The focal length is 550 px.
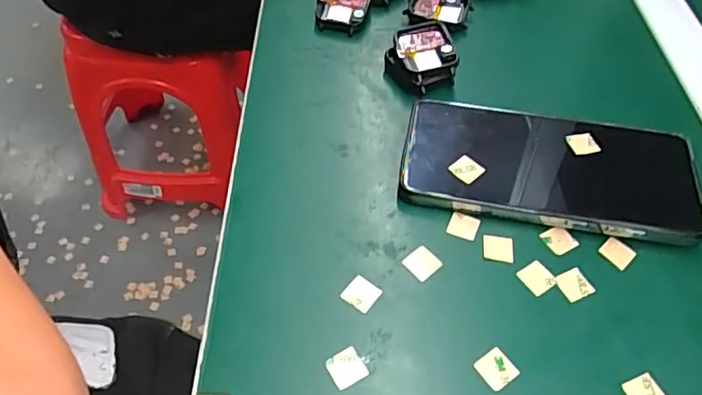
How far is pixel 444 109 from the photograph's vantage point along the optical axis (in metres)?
0.34

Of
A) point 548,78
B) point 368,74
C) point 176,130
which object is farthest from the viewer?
point 176,130

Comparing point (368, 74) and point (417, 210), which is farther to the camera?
point (368, 74)

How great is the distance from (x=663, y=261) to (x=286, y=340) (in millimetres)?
201

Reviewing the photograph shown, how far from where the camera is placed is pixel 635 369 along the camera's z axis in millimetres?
253

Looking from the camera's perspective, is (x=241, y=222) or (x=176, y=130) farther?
(x=176, y=130)

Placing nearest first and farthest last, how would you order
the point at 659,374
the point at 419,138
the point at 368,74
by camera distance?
the point at 659,374 → the point at 419,138 → the point at 368,74

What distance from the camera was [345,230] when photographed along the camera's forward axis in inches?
11.59

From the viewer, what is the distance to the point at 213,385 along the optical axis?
24.1 cm

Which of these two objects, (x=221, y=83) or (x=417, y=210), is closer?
(x=417, y=210)

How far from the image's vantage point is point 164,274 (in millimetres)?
1079

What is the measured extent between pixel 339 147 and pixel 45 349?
0.716 feet

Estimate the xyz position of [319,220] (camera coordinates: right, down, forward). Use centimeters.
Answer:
(-1.7, 1.3, 29.8)

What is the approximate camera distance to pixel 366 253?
0.29 metres

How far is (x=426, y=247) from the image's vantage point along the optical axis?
0.951 feet

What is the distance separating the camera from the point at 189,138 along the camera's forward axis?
1.31 m

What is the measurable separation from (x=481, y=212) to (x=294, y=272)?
0.11 metres

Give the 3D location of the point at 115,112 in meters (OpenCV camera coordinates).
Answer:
(-0.555, -0.200, 1.284)

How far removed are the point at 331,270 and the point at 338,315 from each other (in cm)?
2.4

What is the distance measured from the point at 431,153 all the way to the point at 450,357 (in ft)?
0.39

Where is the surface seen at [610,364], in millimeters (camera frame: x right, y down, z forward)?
(121, 78, 254)

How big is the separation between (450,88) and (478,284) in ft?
0.47

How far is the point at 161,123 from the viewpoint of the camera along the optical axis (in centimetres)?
133.7
